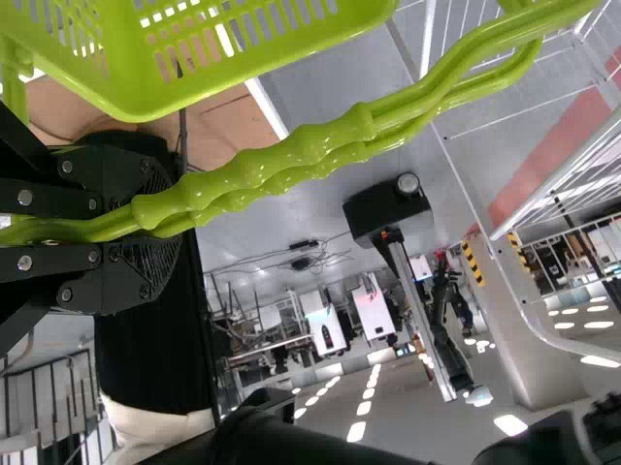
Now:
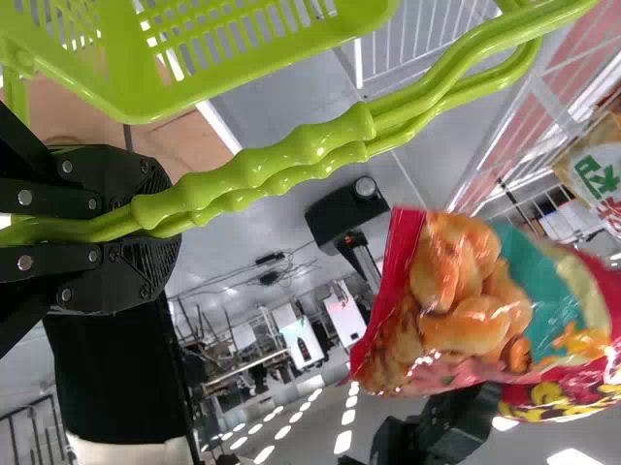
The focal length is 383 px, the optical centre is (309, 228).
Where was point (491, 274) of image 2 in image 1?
moved
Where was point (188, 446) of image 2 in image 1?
[213, 420]
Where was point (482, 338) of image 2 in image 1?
moved
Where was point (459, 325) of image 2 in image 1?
moved
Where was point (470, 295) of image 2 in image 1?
moved
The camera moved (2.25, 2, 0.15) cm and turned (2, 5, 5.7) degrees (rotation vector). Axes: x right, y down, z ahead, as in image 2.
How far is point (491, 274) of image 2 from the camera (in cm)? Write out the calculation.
Same point in image 1: it moved, so can't triangulate
Depth by eye ~ 21.5 cm
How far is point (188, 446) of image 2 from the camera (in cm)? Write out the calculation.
Same point in image 1: (213, 420)
Lens distortion: small
With the camera's turn undone = (213, 420) rotated by (-2, -5, -5.7) degrees = (196, 453)
Parallax in x = 196 - 188 = 8 px, too small to triangulate
Depth by eye ~ 109.3 cm
